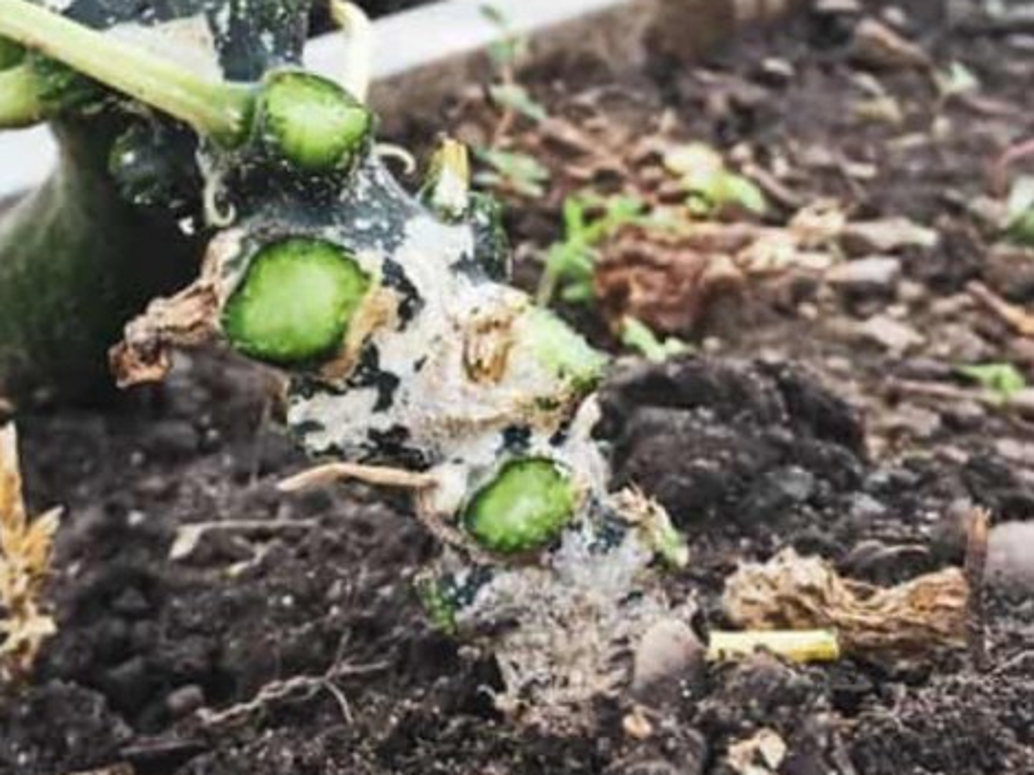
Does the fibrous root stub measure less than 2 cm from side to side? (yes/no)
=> No
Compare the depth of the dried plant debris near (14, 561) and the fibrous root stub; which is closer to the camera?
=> The fibrous root stub
